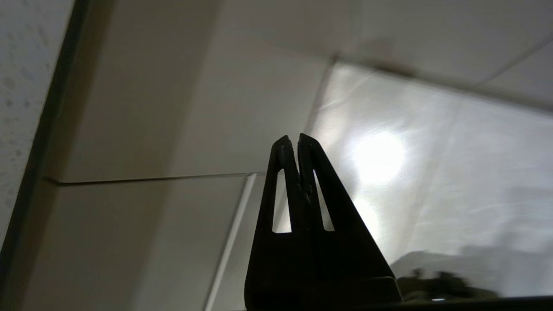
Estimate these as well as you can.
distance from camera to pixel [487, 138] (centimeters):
77.1
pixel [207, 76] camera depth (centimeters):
28.6
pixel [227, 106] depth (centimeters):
34.0
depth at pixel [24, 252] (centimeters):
19.1
